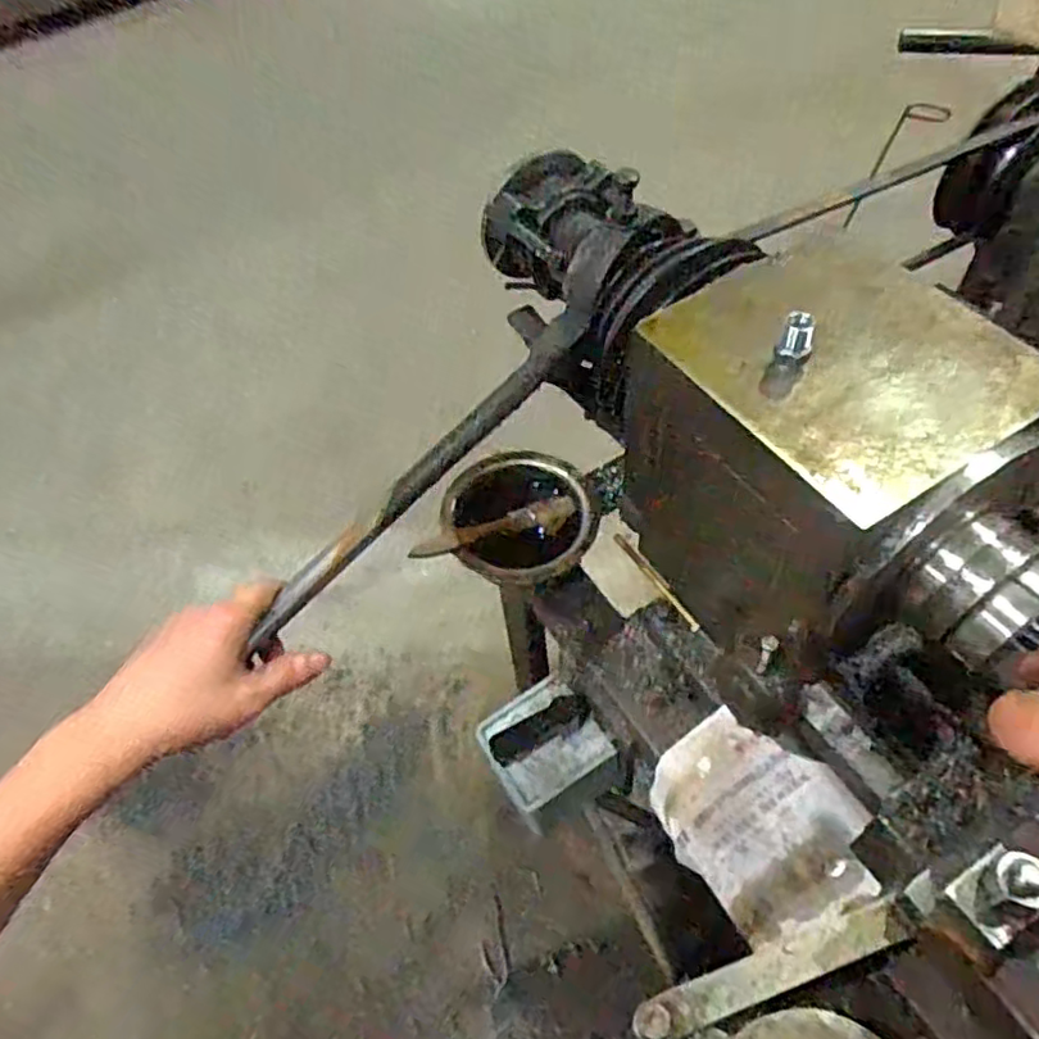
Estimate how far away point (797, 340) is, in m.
0.385
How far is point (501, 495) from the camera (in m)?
0.661
